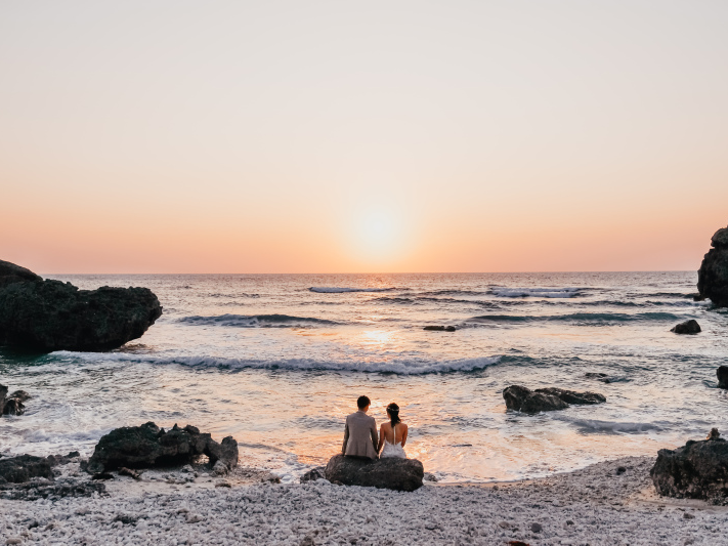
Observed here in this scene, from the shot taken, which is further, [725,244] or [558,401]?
[725,244]

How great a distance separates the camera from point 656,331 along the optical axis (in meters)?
33.8

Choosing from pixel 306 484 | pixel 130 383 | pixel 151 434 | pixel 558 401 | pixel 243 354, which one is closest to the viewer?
pixel 306 484

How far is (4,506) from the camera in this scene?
23.8 ft

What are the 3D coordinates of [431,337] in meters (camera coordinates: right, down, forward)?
(4.32, 4.12, 32.94)

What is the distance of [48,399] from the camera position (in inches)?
645

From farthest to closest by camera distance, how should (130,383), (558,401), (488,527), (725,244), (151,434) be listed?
1. (725,244)
2. (130,383)
3. (558,401)
4. (151,434)
5. (488,527)

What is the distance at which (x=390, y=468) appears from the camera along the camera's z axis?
862 cm

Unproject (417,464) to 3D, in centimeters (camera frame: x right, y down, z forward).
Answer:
(90, 323, 872)

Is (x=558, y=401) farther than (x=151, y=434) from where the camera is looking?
Yes

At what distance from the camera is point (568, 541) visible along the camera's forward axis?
625 cm

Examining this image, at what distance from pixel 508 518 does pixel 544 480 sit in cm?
297

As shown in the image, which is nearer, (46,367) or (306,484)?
(306,484)

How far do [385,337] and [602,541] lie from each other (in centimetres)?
2707

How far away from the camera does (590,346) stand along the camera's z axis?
1086 inches

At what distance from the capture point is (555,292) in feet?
254

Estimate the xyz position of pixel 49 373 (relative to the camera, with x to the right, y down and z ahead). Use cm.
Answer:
(-1230, 394, 2073)

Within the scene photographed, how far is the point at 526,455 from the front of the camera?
11.3m

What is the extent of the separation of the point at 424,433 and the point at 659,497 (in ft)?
18.8

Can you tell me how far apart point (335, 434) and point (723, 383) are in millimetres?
13480

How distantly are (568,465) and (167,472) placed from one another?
7.91m

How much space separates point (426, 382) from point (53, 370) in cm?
1503

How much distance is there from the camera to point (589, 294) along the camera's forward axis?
72.5 meters
